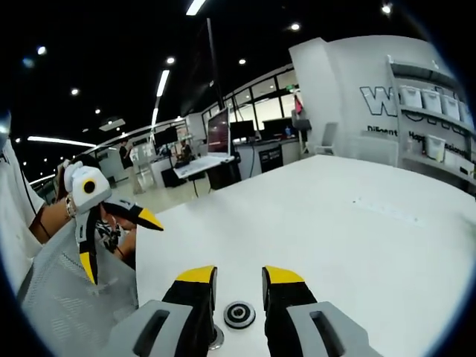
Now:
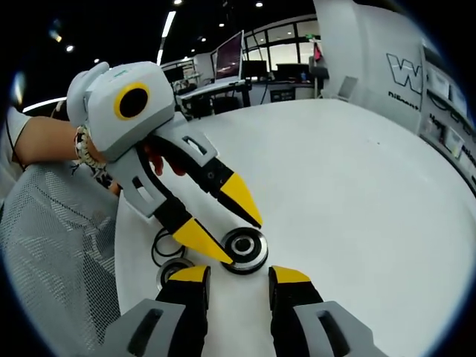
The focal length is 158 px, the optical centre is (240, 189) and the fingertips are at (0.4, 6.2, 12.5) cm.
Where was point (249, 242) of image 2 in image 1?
[242, 310]
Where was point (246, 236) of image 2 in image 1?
[240, 307]
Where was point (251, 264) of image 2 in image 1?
[244, 323]
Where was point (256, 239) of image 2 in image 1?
[246, 308]
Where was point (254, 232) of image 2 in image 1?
[246, 304]
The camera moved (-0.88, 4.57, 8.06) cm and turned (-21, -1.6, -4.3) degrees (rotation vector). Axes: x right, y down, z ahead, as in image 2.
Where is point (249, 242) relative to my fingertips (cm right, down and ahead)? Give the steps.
Same point in image 1: (242, 310)
Lens distortion: too large to triangulate
Depth by eye ≈ 13.1 cm
Right of the camera ≈ 0.8 cm
Down from the camera ≈ 4.6 cm
Offset = (right, down, depth) - fingertips = (0.8, 4.6, 13.1) - (0.4, 6.2, 12.5) = (0.4, -1.6, 0.6) cm
If I closed now, would that point be between the fingertips? maybe
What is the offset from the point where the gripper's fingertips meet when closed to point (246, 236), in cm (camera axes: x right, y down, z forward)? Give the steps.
Same point in image 1: (240, 307)
Lens distortion: too large to triangulate
Depth by eye ≈ 13.7 cm
Right of the camera = (x - centre x) × depth / focal length = (246 - 240) × 13.7 / 158 = 0.5 cm
Down from the camera = (y - centre y) × depth / focal length = (236 - 189) × 13.7 / 158 = 4.1 cm
Offset = (right, down, depth) - fingertips = (0.5, 4.1, 13.7) - (0.4, 6.2, 12.5) = (0.1, -2.1, 1.2) cm
If I closed now, would that point be between the fingertips? no
